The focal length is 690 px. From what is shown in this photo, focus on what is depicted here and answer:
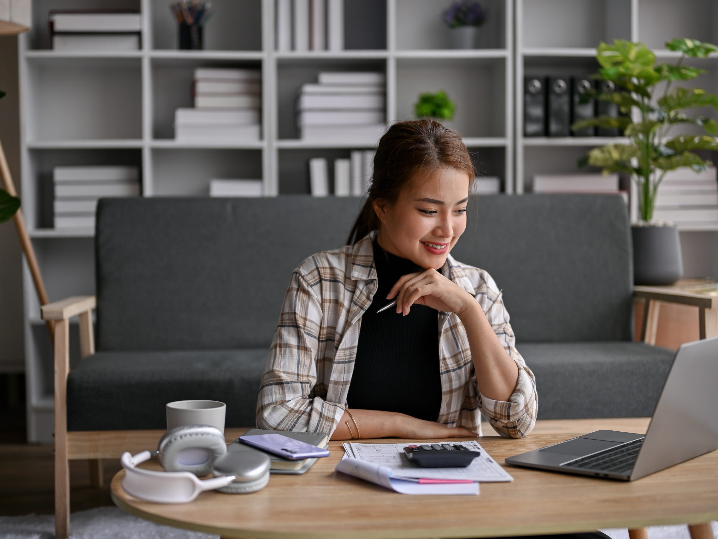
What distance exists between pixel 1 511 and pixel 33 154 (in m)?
1.67

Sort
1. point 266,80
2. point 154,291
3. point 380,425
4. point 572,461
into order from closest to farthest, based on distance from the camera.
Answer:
1. point 572,461
2. point 380,425
3. point 154,291
4. point 266,80

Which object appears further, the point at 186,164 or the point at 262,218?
the point at 186,164

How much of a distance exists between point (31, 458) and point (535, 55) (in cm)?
277

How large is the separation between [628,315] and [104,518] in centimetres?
188

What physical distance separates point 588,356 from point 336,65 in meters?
1.91

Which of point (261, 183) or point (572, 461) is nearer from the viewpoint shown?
point (572, 461)

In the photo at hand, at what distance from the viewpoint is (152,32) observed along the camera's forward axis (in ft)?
10.9

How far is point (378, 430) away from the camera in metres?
1.23

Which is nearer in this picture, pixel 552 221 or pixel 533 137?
pixel 552 221

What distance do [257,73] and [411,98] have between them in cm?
79

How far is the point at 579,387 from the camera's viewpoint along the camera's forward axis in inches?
81.3

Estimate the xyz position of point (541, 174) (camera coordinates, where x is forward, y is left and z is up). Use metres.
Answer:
(3.48, -0.92, 0.48)

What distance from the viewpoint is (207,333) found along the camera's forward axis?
240 centimetres

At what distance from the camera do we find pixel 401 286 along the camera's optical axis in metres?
1.24

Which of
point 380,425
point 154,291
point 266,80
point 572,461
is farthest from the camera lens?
point 266,80

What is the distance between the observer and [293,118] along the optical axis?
11.3 ft

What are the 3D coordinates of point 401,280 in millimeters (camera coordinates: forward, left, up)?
(1236, -76, -19)

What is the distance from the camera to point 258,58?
3.08 meters

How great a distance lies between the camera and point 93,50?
10.1 feet

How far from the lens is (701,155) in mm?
3444

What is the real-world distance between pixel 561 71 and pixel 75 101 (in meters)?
2.39

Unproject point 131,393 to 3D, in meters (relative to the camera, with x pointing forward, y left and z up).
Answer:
(1.95, 0.64, -0.35)
